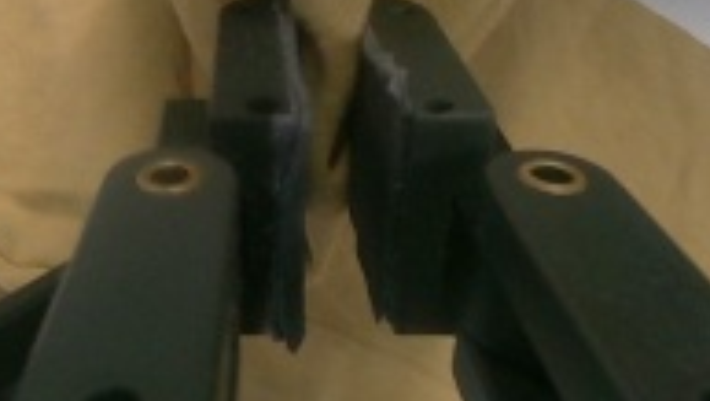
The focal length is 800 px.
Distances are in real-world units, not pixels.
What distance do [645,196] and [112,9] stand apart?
0.133 m

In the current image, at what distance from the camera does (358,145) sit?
0.334 ft

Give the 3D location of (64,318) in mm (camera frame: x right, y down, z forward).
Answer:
(-22, 9, 59)

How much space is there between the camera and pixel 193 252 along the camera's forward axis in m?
0.067

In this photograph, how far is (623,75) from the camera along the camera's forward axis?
0.711ft

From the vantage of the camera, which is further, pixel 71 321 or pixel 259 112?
pixel 259 112

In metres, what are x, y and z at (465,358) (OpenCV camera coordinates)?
(0.011, 0.017, 0.089)

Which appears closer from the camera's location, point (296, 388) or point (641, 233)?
point (641, 233)

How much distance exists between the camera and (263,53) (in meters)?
0.092

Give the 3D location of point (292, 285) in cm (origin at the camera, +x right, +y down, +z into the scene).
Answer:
(-0.8, 1.0, 9.4)

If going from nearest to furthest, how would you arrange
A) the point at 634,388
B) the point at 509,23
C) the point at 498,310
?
the point at 634,388, the point at 498,310, the point at 509,23

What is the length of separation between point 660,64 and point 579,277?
17.2cm

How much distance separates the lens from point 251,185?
8.4 centimetres

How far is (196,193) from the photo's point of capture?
0.245 feet

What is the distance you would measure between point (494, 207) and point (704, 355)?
0.074 ft

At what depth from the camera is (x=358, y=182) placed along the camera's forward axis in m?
0.102

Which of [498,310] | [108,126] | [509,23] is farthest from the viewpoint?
[509,23]

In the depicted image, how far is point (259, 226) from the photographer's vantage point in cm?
8.7

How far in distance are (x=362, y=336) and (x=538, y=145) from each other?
7.2 centimetres

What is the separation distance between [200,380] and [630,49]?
0.192m

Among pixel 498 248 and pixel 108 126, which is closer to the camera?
pixel 498 248

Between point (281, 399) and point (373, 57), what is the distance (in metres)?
0.080

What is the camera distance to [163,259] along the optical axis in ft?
0.216
